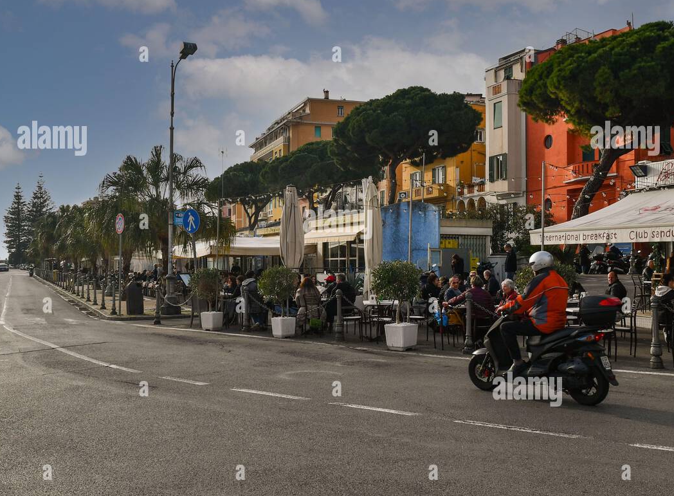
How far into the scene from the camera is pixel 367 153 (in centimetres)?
4976

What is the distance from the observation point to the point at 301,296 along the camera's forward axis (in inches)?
627

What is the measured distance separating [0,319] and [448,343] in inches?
565

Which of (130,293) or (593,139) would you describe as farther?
(593,139)

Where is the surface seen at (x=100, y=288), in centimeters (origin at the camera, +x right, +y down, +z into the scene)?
(-1762, 302, 5031)

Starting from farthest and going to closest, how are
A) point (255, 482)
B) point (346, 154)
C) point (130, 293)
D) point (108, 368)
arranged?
point (346, 154)
point (130, 293)
point (108, 368)
point (255, 482)

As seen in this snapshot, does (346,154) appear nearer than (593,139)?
No

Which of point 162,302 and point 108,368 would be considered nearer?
point 108,368

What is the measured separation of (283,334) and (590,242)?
7.68 meters

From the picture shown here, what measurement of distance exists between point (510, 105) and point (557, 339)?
39614mm

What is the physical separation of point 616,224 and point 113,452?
529 inches

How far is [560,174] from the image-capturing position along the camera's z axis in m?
41.0

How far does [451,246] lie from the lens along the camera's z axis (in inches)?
1140

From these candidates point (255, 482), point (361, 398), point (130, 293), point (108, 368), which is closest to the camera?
point (255, 482)

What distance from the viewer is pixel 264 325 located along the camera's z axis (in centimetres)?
1738

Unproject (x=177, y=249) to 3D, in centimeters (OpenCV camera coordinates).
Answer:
(-670, 8, 2830)

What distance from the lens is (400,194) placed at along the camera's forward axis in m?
52.6

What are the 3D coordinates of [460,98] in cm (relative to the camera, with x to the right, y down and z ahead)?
(876, -1066, 4806)

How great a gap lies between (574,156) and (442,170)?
47.1 ft

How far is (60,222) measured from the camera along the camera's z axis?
55723 mm

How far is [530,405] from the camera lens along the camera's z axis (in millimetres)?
7721

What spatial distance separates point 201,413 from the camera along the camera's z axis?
7.24 meters

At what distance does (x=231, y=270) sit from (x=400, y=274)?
1465 cm
